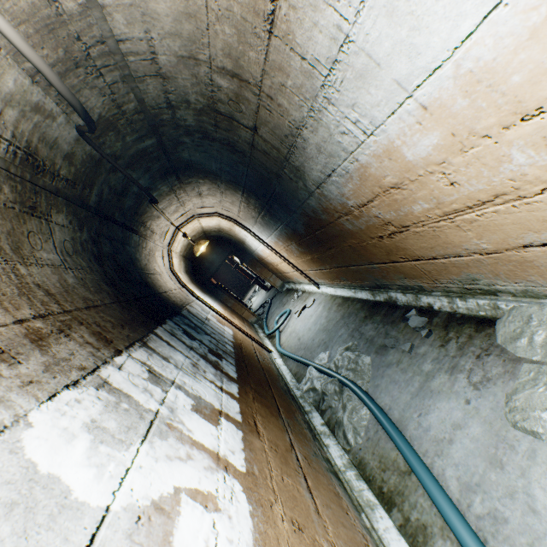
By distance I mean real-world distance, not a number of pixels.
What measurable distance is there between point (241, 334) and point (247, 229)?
6.65ft

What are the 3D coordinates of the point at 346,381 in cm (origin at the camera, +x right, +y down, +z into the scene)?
(76, 113, 285)

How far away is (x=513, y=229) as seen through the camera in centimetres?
135

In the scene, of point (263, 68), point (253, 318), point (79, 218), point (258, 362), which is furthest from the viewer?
point (253, 318)

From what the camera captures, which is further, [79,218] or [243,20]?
[79,218]

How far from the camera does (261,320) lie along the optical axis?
8.84 metres

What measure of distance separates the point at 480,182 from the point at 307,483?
1829 mm

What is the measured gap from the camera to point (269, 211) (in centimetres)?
363

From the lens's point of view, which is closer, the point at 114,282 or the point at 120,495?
the point at 120,495

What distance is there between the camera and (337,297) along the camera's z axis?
487 cm

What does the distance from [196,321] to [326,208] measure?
2101 millimetres

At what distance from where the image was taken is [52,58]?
4.42 feet

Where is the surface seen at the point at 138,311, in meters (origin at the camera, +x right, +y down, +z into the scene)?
(-1.10, 0.31, 2.23)

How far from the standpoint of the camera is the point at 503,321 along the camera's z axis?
6.16 feet

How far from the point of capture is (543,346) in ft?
5.26

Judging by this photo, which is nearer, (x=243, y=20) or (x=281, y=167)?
(x=243, y=20)

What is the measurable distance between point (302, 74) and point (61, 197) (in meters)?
1.74

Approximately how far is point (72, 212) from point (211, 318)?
2.73 meters

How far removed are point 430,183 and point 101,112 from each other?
2.10 metres

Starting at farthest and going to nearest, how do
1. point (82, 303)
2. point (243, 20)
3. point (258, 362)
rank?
point (258, 362) > point (82, 303) > point (243, 20)

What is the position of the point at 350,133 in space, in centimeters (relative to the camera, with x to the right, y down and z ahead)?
(43, -77, 151)

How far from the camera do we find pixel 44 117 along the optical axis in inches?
60.0

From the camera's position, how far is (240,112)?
6.48 feet
